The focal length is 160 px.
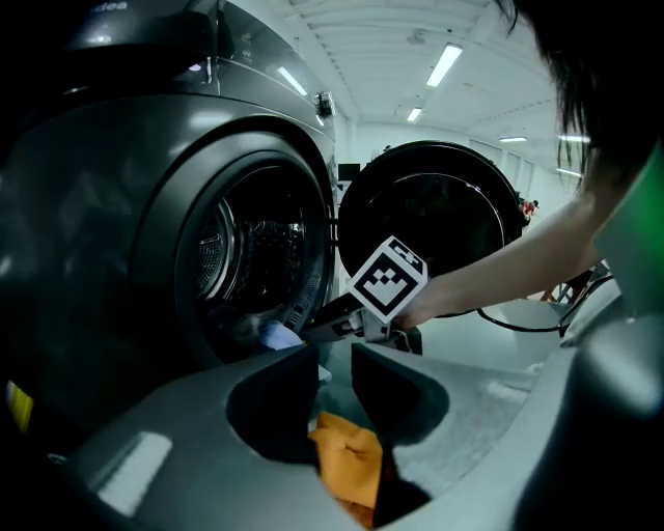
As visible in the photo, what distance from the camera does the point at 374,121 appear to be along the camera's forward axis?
3.755 meters

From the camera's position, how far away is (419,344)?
8.09 inches

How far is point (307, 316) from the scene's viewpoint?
0.400m

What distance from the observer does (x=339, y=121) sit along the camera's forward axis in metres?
3.008

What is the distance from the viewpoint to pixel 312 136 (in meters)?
0.213

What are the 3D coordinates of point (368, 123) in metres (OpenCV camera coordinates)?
(1.068, -4.421, 3.823)

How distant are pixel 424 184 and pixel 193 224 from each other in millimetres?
379

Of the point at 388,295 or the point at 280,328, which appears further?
the point at 280,328

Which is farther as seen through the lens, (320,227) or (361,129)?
(361,129)

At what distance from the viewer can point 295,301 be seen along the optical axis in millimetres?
412

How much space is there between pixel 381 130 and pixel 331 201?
5.452 m

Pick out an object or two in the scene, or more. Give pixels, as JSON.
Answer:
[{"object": "orange garment", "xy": [347, 467]}]

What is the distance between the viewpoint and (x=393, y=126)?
3.649m

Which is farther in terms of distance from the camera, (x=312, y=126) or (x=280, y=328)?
(x=280, y=328)

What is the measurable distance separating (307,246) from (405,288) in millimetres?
332

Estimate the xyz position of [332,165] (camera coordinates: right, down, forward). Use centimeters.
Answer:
(-0.5, -24.4, 34.2)

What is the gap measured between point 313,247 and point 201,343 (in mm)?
356

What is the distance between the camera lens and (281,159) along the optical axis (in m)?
0.172
